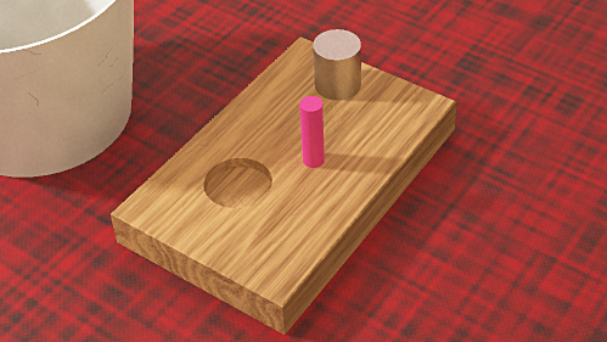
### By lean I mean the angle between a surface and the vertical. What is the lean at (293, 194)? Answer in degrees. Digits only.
90

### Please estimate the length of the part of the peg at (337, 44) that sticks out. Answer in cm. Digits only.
2

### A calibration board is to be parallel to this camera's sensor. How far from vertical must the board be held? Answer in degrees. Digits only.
46

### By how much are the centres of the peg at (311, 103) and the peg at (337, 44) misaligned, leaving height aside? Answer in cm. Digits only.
4

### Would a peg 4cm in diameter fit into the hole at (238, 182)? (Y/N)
N.

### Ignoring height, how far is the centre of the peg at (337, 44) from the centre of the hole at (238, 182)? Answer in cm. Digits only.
6

